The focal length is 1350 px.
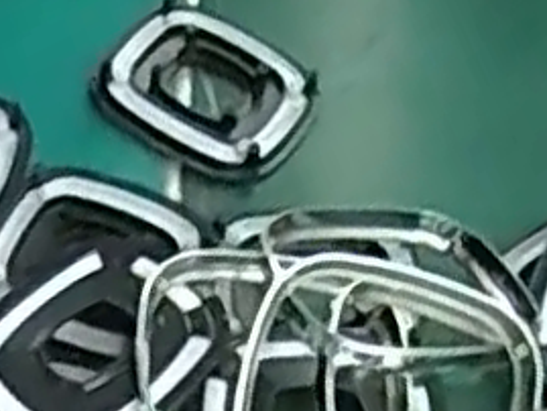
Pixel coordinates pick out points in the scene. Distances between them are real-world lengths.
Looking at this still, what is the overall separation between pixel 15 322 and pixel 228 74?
191 millimetres

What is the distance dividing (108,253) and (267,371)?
0.09 m

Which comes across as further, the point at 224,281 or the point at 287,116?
the point at 287,116

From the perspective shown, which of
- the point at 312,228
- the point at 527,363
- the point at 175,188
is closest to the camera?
the point at 527,363

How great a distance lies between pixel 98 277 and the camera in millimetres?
608

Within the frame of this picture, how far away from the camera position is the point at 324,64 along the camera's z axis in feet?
2.96

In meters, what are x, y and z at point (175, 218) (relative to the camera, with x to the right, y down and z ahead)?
(-0.047, 0.006, 0.641)

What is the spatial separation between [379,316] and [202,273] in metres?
0.08

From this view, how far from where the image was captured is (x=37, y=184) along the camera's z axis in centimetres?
64.8

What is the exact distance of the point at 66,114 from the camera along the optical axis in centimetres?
70.1

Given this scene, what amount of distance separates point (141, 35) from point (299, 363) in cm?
21.5

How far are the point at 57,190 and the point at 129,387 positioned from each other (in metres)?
0.12

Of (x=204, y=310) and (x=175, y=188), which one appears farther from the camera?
(x=175, y=188)

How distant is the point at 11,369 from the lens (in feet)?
1.90

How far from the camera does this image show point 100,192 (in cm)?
65.0

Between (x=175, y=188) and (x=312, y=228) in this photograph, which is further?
(x=175, y=188)

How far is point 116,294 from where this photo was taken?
607mm

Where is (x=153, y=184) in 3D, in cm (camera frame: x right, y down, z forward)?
(-6.1, -1.1, 67.9)

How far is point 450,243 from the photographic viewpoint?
637mm

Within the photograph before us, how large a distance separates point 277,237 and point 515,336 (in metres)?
0.12

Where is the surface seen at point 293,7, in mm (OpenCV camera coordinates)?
(13, -131, 891)

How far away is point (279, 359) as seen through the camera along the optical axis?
586 millimetres

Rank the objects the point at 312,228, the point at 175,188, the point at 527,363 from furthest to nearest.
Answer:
1. the point at 175,188
2. the point at 312,228
3. the point at 527,363
